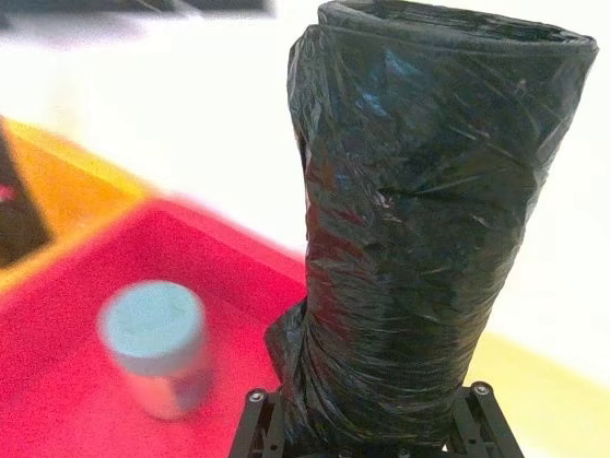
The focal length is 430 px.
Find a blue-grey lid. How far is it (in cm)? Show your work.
Pixel: (152, 323)
Opposite edges: (151, 281), (151, 375)
Size in the image = 375 − 281 = 94 px
True size ≈ 5.1 cm
Depth = focal length × true size / size in the image = 430 × 5.1 / 94 = 23.3 cm
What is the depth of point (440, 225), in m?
0.073
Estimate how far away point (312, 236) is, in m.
0.088
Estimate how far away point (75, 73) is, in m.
0.289
